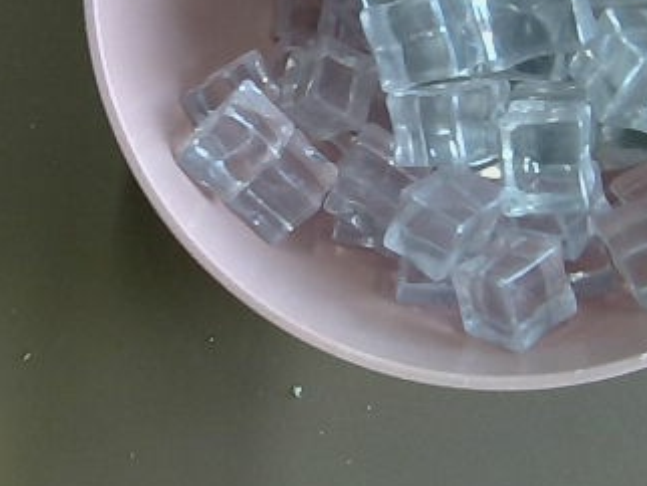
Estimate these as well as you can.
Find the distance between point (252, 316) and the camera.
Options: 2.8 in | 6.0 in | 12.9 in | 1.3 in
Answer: 12.9 in
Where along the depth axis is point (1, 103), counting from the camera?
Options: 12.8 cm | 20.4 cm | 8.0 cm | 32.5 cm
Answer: 32.5 cm
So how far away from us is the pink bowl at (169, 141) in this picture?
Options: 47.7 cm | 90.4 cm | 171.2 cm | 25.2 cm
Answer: 25.2 cm
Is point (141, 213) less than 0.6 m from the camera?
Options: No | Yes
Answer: Yes
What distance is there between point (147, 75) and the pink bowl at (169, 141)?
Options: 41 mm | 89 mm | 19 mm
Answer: 19 mm
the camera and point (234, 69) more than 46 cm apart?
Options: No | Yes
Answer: No
